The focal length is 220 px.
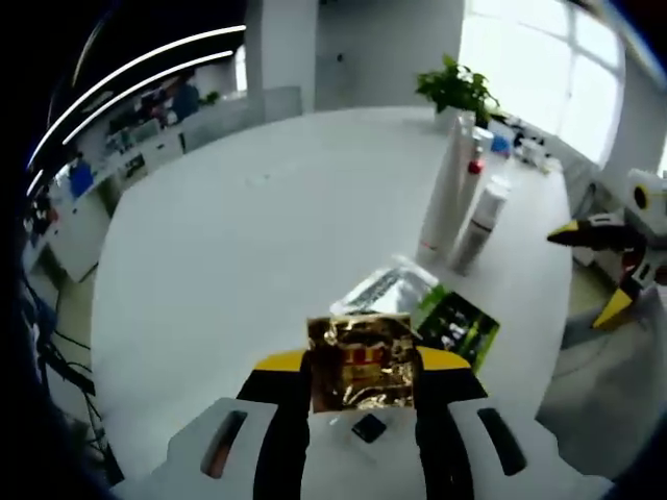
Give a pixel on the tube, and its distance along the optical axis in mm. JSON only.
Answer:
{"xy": [443, 188], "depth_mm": 193}

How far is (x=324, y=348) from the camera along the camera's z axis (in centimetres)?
12.3

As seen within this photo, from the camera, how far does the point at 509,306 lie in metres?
0.23

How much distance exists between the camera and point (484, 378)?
0.563 ft

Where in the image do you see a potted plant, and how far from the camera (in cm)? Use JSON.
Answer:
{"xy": [454, 88], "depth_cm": 66.6}

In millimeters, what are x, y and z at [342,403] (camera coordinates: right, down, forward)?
(-7, 81, 102)

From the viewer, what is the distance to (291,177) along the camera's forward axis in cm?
42.7

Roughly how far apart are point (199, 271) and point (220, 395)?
6.85 inches

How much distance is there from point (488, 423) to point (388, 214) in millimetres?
323

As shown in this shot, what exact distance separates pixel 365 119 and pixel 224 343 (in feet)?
3.18

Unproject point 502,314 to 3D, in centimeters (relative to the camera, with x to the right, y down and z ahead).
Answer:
(18.1, 7.1, 22.3)

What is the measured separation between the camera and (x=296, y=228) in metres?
0.32

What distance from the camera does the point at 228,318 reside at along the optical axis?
0.693 ft

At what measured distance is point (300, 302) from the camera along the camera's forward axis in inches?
9.15

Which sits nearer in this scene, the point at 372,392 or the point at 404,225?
the point at 372,392

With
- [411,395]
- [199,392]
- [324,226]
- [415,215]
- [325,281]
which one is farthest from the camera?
[415,215]

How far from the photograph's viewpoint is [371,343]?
121 mm

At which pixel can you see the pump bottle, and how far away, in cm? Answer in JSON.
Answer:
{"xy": [475, 167], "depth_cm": 20.6}

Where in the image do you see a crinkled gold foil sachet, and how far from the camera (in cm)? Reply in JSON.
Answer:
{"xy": [360, 344], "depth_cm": 12.2}

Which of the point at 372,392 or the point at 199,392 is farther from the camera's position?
the point at 199,392
